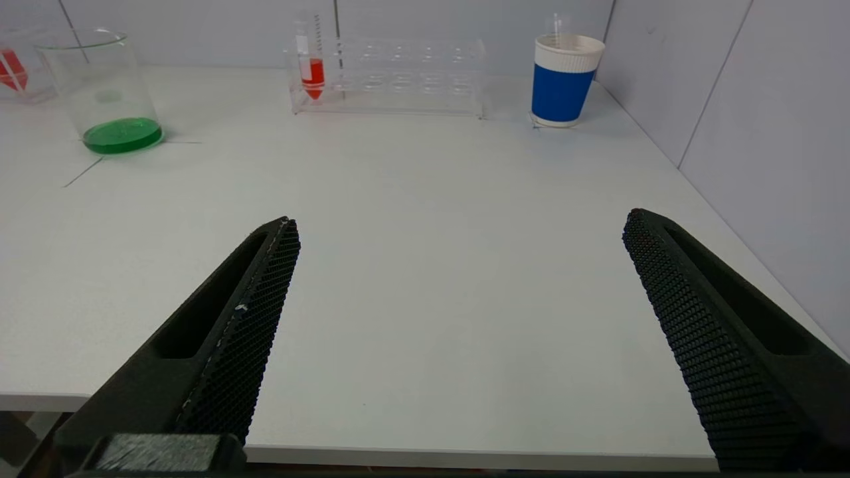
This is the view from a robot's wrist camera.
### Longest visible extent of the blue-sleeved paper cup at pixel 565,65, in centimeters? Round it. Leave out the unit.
11

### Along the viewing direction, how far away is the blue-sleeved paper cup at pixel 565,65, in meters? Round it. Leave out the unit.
0.47

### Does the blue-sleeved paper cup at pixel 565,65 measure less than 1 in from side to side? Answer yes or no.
no

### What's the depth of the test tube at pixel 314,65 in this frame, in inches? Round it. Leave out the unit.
20

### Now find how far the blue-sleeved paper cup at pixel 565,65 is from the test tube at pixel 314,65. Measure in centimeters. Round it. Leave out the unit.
29

